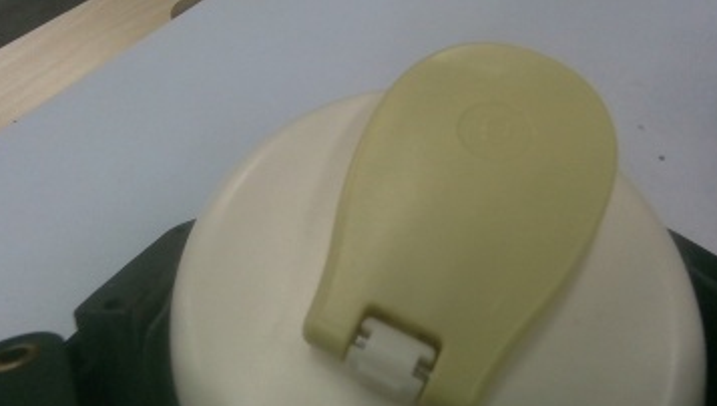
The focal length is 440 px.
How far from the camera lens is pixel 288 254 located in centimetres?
6.5

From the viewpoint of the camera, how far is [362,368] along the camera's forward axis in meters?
0.054

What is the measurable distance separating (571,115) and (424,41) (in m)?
0.233

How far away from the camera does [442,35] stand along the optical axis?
0.281 metres

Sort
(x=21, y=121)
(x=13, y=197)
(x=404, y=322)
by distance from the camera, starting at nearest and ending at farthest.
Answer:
(x=404, y=322), (x=13, y=197), (x=21, y=121)

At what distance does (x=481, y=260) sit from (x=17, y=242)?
0.227 meters

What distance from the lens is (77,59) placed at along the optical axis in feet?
1.009

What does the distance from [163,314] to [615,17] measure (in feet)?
1.096

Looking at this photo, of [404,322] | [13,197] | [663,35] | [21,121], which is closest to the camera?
[404,322]

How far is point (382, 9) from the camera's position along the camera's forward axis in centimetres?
29.9

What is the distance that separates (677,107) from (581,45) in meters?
0.069

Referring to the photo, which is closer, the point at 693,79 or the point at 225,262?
the point at 225,262

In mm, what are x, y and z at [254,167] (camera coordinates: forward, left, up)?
(75, 18, 6)

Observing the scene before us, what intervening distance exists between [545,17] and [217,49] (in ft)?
0.713

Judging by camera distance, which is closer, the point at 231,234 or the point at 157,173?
the point at 231,234

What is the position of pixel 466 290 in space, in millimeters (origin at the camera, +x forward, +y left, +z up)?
(54, -14, -11)

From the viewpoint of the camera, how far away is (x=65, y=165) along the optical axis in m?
0.226

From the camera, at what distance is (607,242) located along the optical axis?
2.42 inches

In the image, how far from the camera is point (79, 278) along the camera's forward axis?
0.629 ft

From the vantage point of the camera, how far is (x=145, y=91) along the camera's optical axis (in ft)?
0.840

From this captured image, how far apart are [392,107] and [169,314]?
1.96 inches

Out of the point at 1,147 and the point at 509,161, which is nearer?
the point at 509,161

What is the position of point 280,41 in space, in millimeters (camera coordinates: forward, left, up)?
(280, 50, 103)
